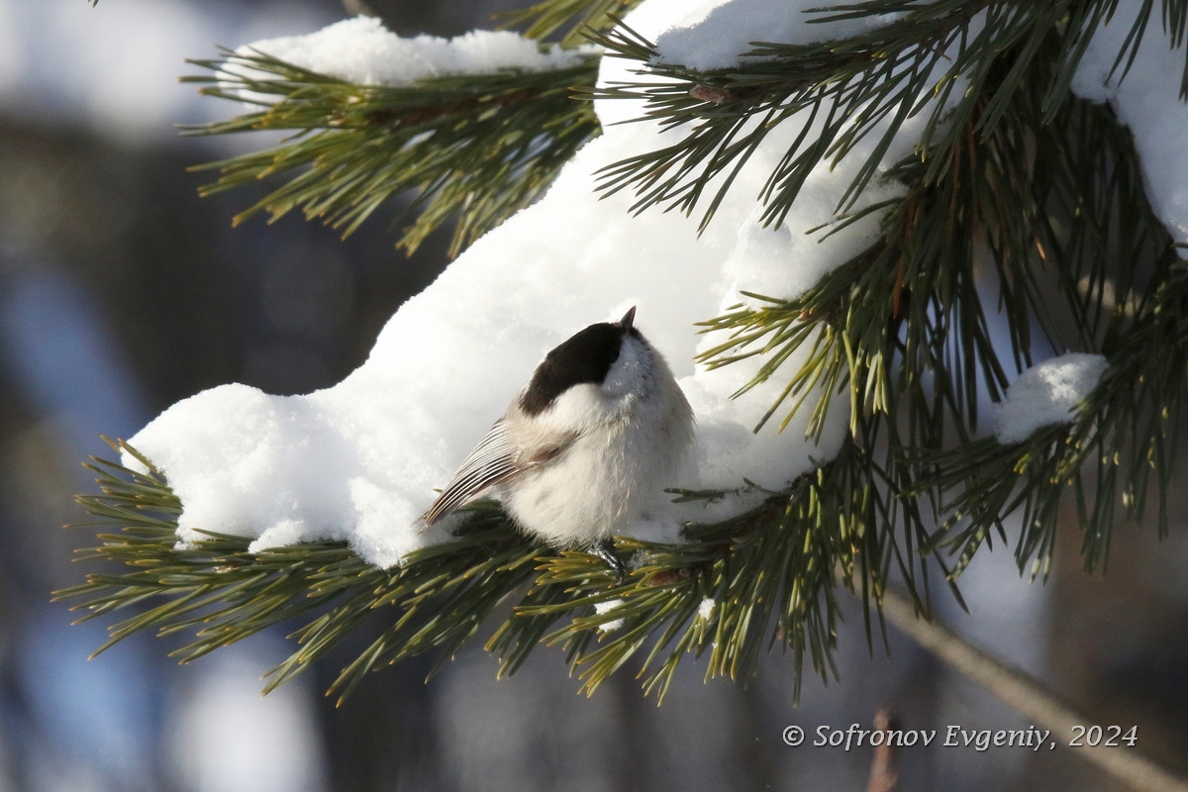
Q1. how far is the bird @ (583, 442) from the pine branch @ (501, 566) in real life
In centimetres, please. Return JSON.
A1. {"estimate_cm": 5.4}

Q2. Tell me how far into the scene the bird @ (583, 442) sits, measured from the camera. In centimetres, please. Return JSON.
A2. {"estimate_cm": 33.7}

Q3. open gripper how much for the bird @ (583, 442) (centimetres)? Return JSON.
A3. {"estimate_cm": 5.2}

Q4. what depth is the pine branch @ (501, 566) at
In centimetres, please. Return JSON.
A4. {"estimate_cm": 29.8}

